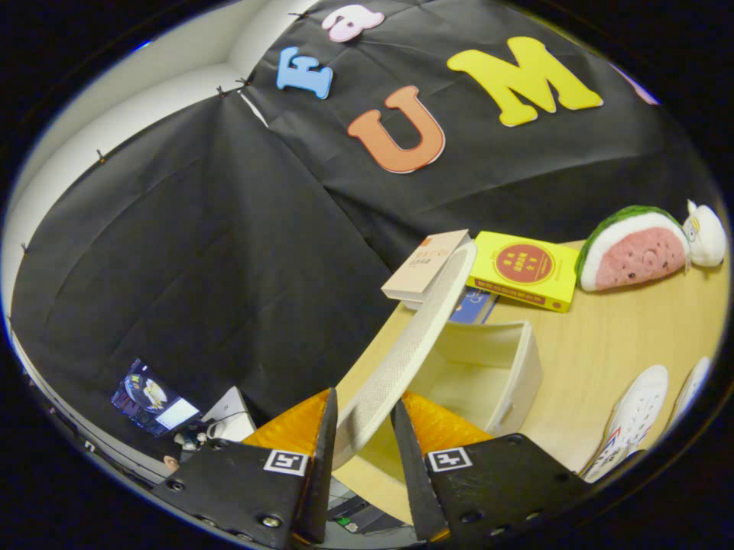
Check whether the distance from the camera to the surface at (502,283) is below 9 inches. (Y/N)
N.

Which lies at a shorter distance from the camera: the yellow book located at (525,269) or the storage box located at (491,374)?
That's the storage box.

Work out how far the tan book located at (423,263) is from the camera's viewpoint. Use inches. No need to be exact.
Around 25 inches.

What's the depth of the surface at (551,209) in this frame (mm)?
I'd say 530 millimeters.

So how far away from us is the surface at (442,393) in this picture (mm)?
383 millimeters.

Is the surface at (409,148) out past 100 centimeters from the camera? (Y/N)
N.

